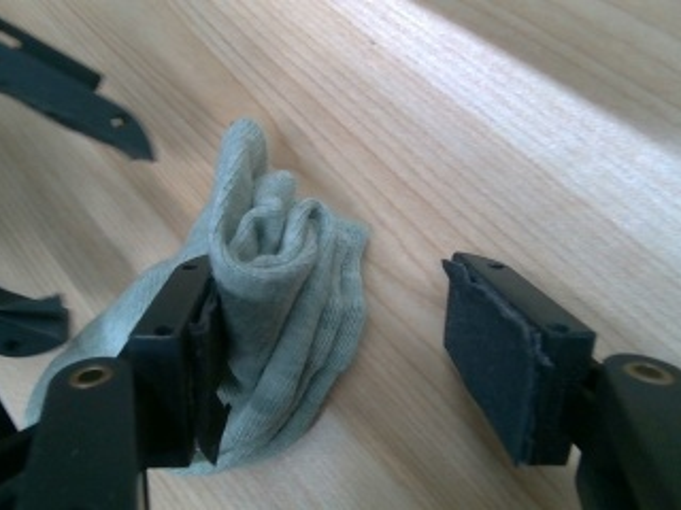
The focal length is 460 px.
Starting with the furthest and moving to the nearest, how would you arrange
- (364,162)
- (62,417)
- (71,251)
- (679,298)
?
(71,251), (364,162), (679,298), (62,417)

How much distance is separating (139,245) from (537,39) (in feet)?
0.396

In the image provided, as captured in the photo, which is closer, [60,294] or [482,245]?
[482,245]

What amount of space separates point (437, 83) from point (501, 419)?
0.082 meters

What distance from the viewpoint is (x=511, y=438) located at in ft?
0.240

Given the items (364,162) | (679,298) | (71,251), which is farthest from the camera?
(71,251)

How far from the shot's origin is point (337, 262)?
0.103m

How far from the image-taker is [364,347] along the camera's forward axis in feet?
0.368

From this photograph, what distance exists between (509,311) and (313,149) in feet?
0.237

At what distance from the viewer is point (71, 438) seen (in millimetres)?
50

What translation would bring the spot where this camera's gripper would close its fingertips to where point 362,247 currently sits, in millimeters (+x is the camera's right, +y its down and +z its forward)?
(7, -8, 4)

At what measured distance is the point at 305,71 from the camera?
13.0 centimetres

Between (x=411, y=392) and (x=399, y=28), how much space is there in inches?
3.68

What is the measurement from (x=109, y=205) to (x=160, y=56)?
0.051 meters

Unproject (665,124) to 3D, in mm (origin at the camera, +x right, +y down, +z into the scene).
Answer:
(69, -28, 105)

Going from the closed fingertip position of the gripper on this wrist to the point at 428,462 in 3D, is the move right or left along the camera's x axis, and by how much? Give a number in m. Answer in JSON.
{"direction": "right", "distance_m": 0.022}

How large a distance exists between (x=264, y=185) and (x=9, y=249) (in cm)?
11.4

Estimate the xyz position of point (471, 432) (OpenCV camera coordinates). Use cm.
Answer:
(2.9, 4.0, 10.6)

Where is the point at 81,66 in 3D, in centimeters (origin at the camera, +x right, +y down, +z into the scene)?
(-6.4, -4.7, 10.8)

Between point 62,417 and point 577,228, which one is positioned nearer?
point 62,417

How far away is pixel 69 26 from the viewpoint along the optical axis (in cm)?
15.8

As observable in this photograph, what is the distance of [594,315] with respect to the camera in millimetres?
103

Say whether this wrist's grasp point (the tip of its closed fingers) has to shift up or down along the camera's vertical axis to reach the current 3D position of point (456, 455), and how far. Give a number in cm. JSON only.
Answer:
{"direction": "down", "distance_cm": 3.8}

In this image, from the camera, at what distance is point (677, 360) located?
0.323 feet

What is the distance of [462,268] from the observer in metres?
0.088

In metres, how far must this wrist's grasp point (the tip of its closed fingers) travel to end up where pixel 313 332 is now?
0.022

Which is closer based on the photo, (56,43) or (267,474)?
(267,474)
